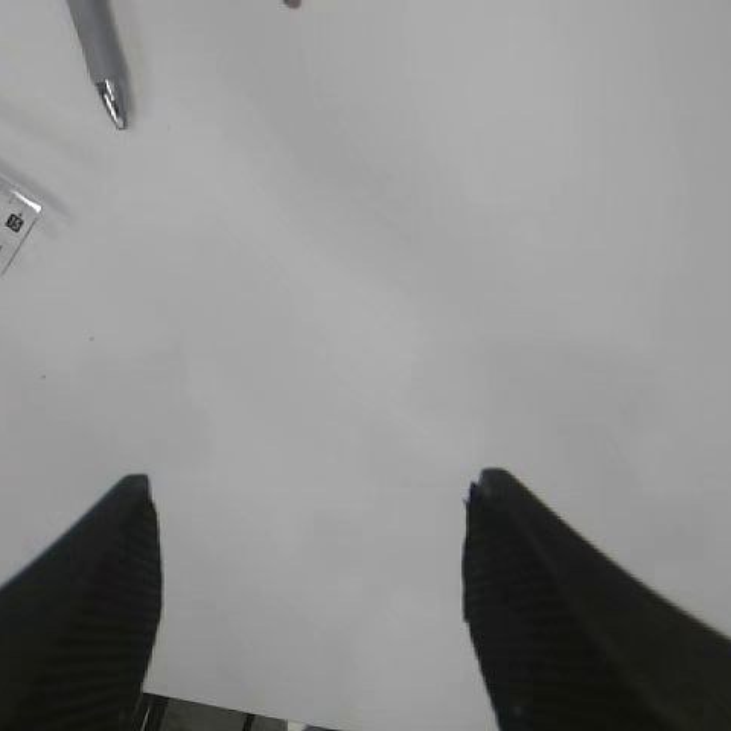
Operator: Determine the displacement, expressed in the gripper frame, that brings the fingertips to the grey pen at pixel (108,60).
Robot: 6.3 cm left, 5.3 cm up, 16.8 cm forward
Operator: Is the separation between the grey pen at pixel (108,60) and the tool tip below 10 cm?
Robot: no
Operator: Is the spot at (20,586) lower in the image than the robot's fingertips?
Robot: yes
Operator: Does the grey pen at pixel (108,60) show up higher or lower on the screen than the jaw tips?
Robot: higher
